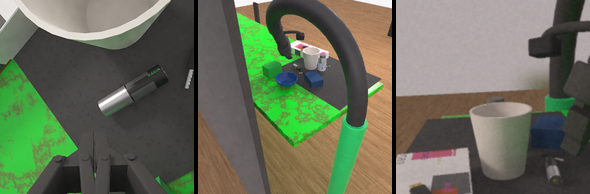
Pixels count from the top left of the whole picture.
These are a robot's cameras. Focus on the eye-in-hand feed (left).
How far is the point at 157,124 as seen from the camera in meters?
0.16

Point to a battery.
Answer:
(133,91)

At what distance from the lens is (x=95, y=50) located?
0.562 feet

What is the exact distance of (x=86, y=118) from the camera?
7.08 inches

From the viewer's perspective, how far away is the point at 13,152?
8.15 inches

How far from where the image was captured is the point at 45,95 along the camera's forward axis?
7.43 inches

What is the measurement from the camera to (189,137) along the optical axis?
15.8cm

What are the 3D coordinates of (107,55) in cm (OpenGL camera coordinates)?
(1.0, 4.1, -16.9)

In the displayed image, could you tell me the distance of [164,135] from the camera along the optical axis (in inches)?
6.43

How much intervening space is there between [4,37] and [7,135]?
118mm

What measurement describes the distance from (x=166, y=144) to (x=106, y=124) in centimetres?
6.3

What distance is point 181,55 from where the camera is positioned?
154 millimetres

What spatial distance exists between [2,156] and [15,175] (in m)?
0.03

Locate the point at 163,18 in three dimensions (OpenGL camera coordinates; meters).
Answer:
(0.060, 0.071, -0.155)
